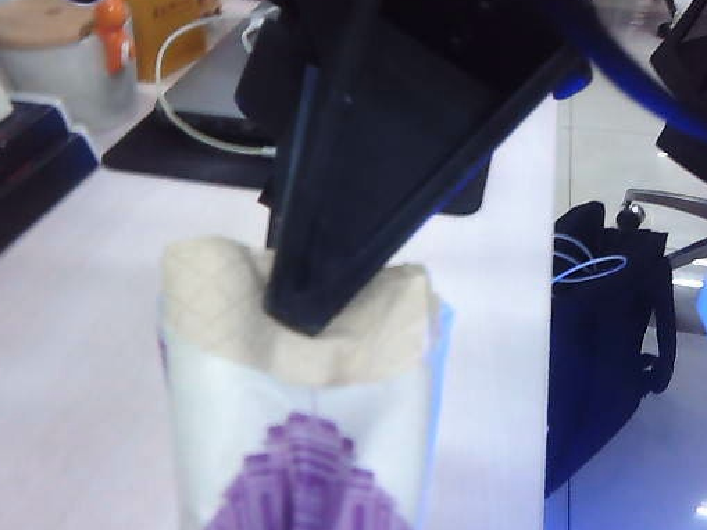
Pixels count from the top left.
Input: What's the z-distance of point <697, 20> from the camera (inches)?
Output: 49.2
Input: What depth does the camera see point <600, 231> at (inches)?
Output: 38.7
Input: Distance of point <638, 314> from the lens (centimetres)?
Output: 93.0
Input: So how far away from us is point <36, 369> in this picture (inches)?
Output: 12.1
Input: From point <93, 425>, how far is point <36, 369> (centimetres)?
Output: 5.1
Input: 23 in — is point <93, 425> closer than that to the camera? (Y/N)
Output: Y
